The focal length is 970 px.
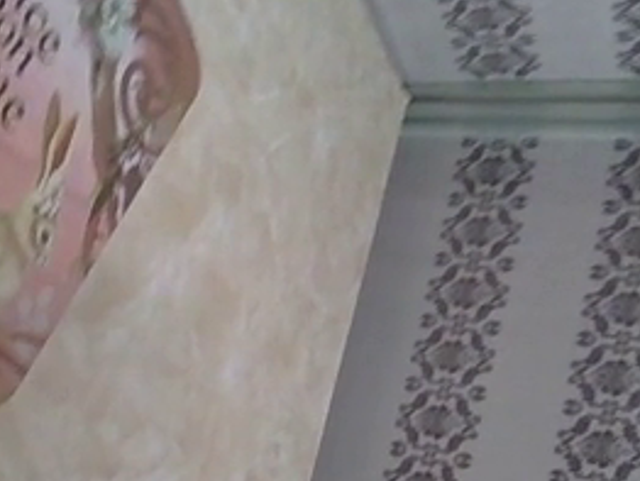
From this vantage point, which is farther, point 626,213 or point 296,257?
point 626,213

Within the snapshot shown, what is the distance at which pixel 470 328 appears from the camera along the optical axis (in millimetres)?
862

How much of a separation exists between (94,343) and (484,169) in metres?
0.526

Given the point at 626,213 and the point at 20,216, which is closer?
the point at 20,216

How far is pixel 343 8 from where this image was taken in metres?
0.750

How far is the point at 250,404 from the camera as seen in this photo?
2.157 ft

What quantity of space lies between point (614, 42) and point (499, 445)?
1.115 feet

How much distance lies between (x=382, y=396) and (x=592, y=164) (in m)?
0.271

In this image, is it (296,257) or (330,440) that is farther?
(330,440)

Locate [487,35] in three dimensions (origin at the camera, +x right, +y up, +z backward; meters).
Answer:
(0.137, 0.169, -0.872)

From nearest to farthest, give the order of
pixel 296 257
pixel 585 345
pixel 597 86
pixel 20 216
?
pixel 20 216 → pixel 296 257 → pixel 585 345 → pixel 597 86

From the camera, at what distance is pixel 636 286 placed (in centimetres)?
83.4

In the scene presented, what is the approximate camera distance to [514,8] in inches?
32.89

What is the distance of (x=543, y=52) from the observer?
876 millimetres

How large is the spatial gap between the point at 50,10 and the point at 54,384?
0.208 meters

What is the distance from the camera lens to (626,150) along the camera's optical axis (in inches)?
35.02

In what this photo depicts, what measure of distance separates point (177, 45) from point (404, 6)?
19.87 inches

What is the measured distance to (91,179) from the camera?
0.332 meters

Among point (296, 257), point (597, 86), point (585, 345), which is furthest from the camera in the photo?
point (597, 86)

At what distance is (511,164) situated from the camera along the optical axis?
0.920m

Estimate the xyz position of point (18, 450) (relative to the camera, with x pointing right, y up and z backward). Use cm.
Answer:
(-14.1, -9.7, -42.9)

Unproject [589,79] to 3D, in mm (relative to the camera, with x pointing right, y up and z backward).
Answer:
(228, 134, -896)

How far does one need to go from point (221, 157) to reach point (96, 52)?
10.45 inches
